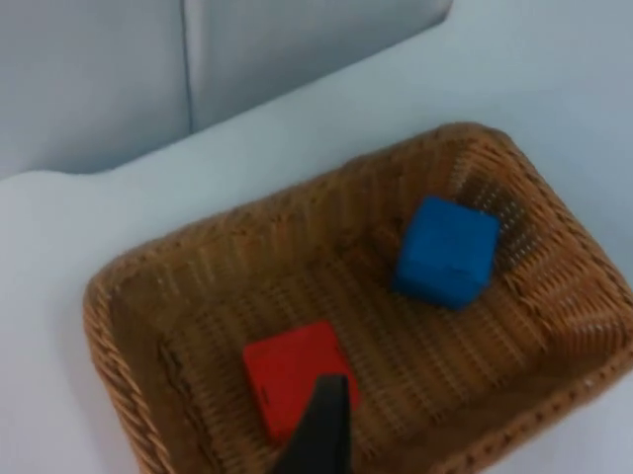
To place the red cube at (287,362) at the blue cube at (447,252), the robot would have to move it horizontally to the right in the image.
Which way the basket at (458,385) moves to reach the red cube at (287,362), left or right in the image: left.
Vertical direction of the blue cube at (447,252) from the red cube at (287,362) in the frame: up
Along the image's vertical axis, the basket at (458,385) is displaced from the blue cube at (447,252) in this direction: down.
